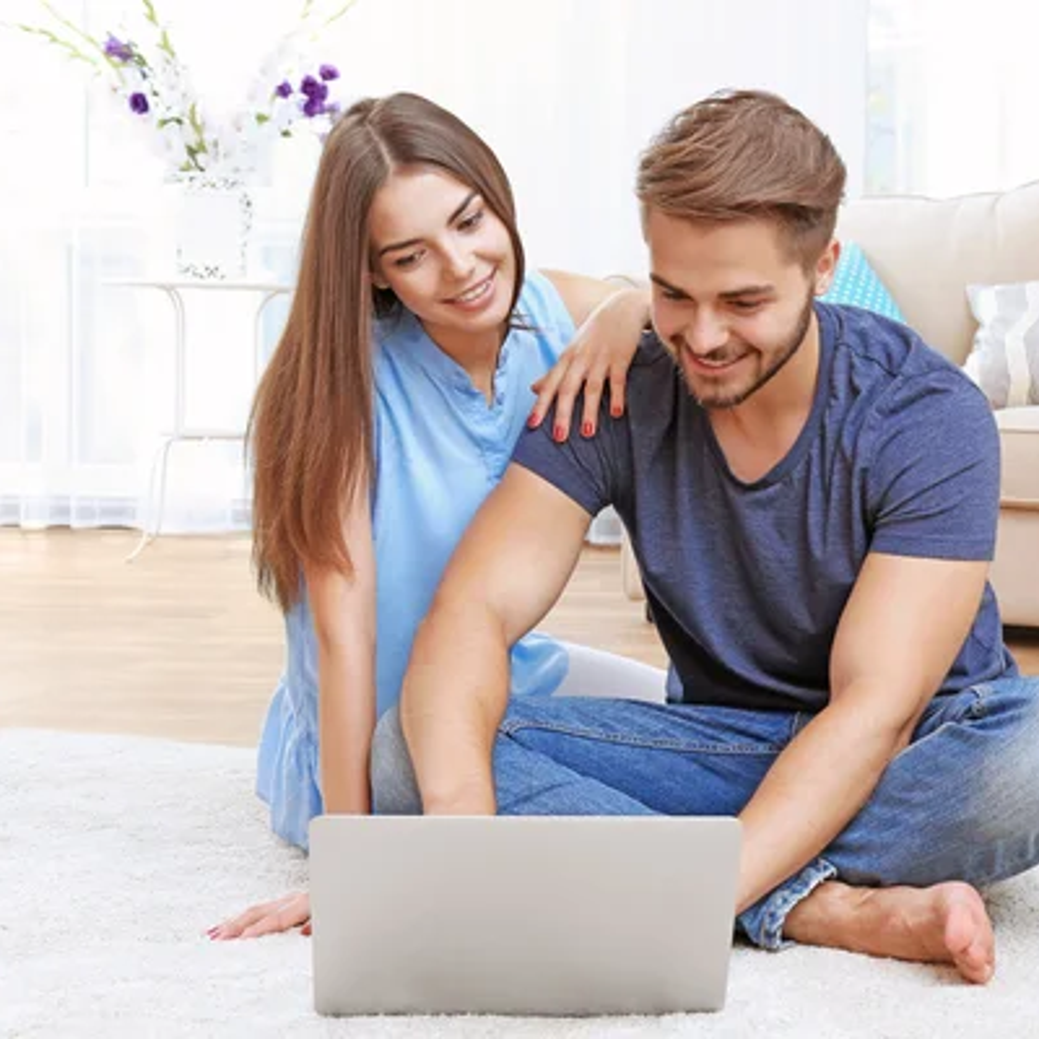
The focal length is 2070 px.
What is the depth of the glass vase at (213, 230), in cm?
482.4
